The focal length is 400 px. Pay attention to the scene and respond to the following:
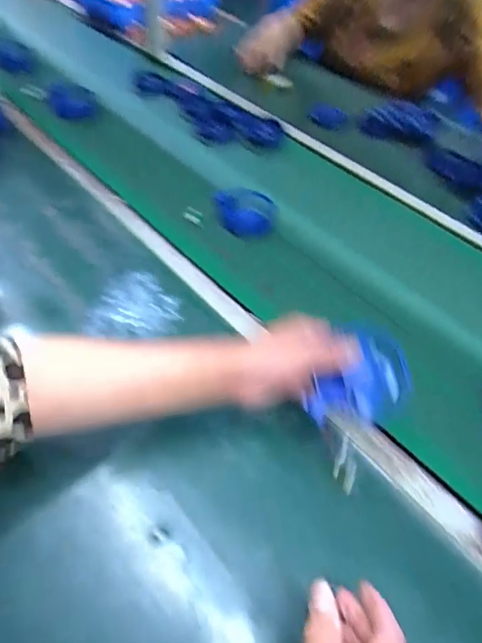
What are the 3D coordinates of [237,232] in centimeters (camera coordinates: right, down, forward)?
(-0.5, -14.6, 65.7)

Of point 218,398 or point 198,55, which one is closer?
point 218,398

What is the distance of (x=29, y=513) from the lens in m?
0.368

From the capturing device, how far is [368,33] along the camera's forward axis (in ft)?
3.016

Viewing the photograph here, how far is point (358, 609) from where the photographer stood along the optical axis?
0.309 m

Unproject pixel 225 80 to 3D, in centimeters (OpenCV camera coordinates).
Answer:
(-3.7, -58.2, 96.5)

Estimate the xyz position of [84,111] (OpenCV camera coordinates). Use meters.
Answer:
(-0.332, -0.445, 0.846)

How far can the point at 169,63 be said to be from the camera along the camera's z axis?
3.360 feet

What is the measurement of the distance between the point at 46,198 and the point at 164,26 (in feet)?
2.478

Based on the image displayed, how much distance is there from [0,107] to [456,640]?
99.3 cm

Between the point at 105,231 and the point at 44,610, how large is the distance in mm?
458

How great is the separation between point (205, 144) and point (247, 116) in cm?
10.9

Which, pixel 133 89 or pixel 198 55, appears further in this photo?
pixel 198 55

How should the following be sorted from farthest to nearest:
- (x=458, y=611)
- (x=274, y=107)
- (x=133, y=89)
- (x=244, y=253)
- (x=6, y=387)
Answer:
(x=274, y=107), (x=133, y=89), (x=244, y=253), (x=458, y=611), (x=6, y=387)

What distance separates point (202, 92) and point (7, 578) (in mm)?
899

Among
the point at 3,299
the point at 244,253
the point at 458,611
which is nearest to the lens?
the point at 458,611

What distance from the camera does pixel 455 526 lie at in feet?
1.259

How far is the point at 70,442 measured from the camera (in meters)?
0.400

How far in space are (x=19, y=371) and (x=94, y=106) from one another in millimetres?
724

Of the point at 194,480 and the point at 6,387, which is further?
the point at 194,480

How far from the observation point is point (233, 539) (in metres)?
0.379

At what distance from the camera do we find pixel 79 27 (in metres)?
1.197

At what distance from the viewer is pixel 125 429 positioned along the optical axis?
412 mm
